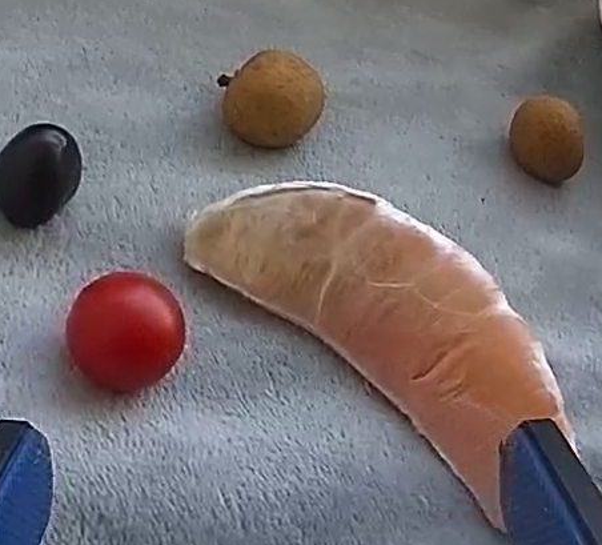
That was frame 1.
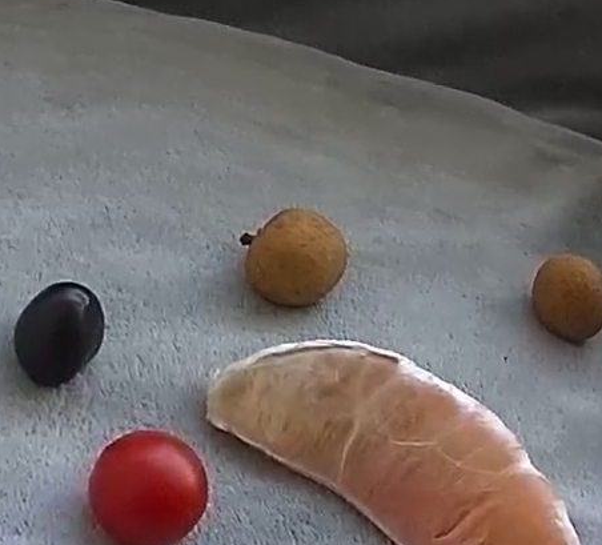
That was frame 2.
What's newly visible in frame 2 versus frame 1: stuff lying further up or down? up
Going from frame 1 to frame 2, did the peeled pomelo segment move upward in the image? no
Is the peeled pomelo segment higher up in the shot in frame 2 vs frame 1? no
